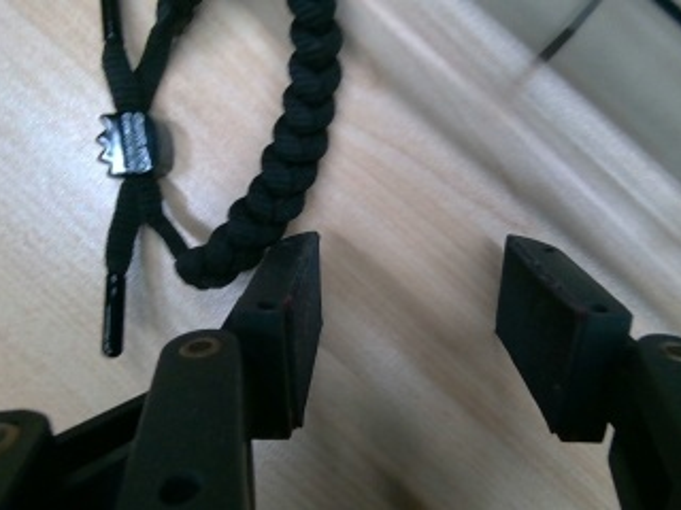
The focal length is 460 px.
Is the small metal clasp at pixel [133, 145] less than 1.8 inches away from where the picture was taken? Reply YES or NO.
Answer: NO
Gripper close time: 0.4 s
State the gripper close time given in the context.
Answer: 0.4 s
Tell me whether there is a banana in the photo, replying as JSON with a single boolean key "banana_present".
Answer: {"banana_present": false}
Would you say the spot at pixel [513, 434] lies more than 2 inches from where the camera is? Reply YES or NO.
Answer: YES
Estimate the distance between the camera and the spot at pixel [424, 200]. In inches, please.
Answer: 4.2 inches
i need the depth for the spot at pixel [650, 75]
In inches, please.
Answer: 3.9 inches
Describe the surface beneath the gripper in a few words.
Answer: light wood-grain surface
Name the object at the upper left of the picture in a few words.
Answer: a black braided cord bracelet
